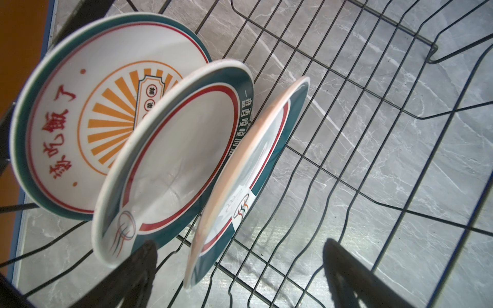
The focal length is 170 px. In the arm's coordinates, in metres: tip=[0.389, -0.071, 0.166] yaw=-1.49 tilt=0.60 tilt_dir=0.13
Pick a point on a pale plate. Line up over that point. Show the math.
Pale plate: at (103, 77)
Where the gripper would land: (241, 208)
Offset right in the picture ≈ -0.095 m
Offset up in the picture ≈ 0.102 m
Picture right, in the arm's axes = (cos(yaw), sin(yaw)) = (cos(-1.49), sin(-1.49)) = (0.081, -0.997)
Picture up, in the arm's axes = (-sin(yaw), cos(yaw)) = (0.997, 0.081)
Move = offset right × picture right + offset up × picture up = -0.095 × (0.081, -0.997) + 0.102 × (0.997, 0.081) = (0.094, 0.103) m
Goal = tip + move = (0.389, -0.071) + (0.094, 0.103) = (0.483, 0.032) m
Length of the move = √(0.094² + 0.103²) = 0.139 m
Lined up before the move (within 0.02 m)? 0.139 ≥ 0.02, so no
